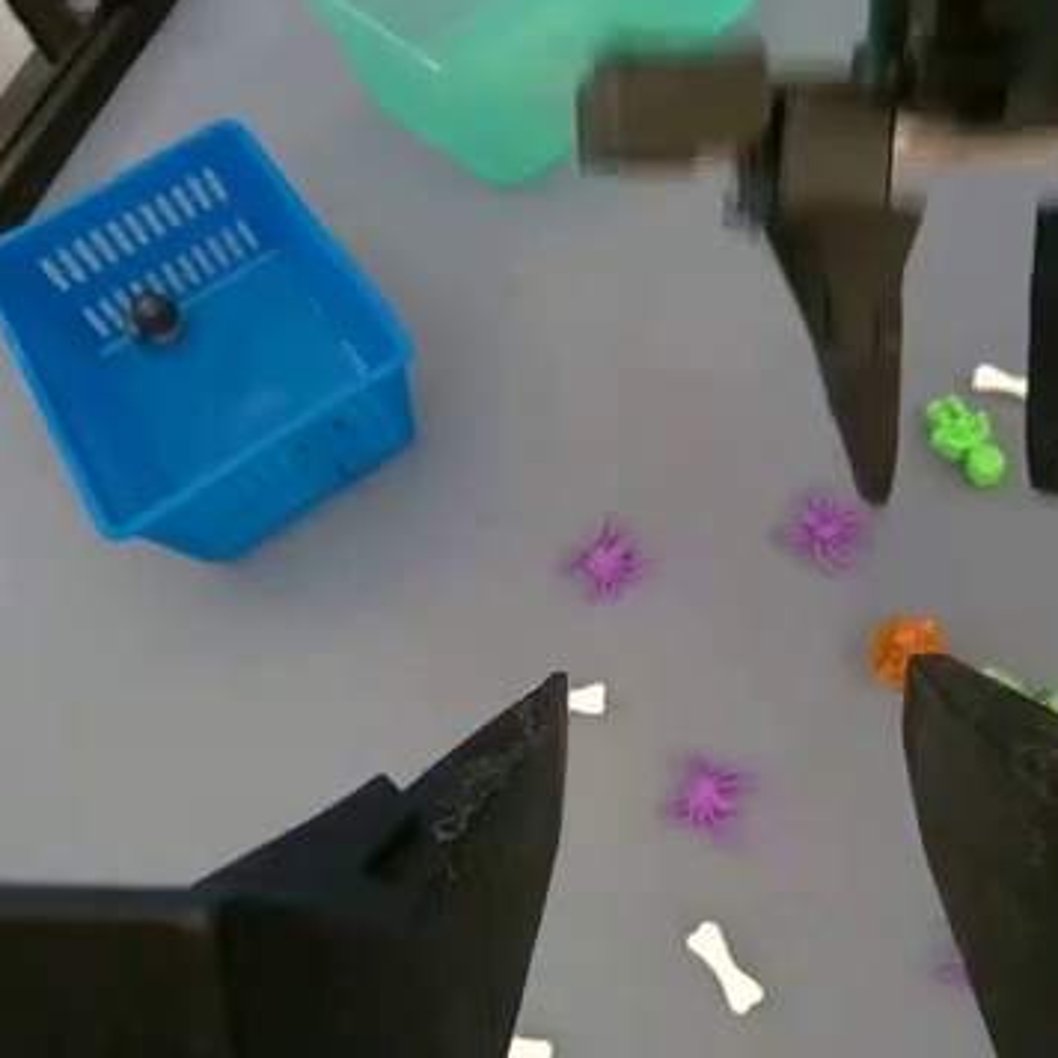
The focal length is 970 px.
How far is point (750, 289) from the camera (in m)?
0.378
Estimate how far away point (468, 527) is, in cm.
34.5
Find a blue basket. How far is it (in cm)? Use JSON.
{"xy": [218, 429], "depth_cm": 37.5}
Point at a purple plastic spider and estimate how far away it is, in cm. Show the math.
Pixel: (827, 533)
Edge pixels: (790, 515), (857, 548)
Apparent size = √((857 − 790)² + (548 − 515)²) = 75 px
Physical size ≈ 2.5 cm
Depth = focal length × physical size / apparent size = 970 × 2.5 / 75 = 32.3 cm
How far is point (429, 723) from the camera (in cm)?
31.4
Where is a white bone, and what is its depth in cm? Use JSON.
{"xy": [708, 943], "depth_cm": 27.2}
